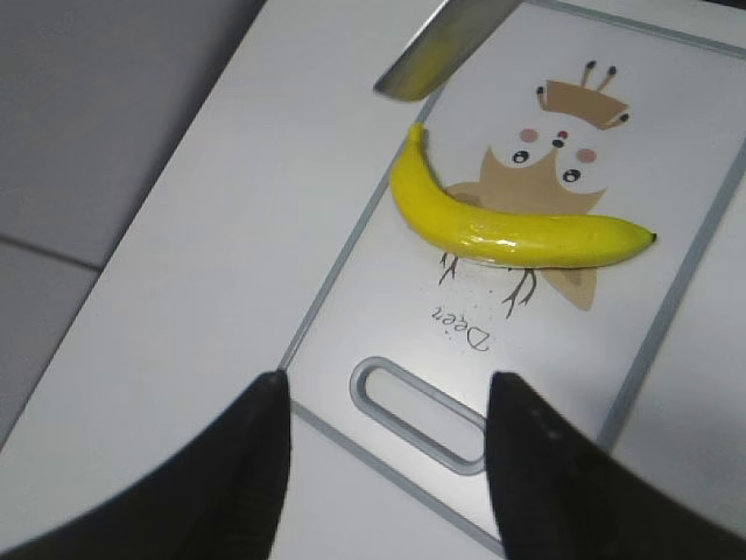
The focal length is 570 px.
Please say whether the banana at 478,233 lies to the right of the robot's hand. (Y/N)
=> Y.
find the forward offset of the banana at 478,233 from the fingertips along the tool axis
Use inches. Use a full sentence.
=> Only counting the approach direction, the banana at 478,233 is forward of the fingertip plane by 10.3 inches.
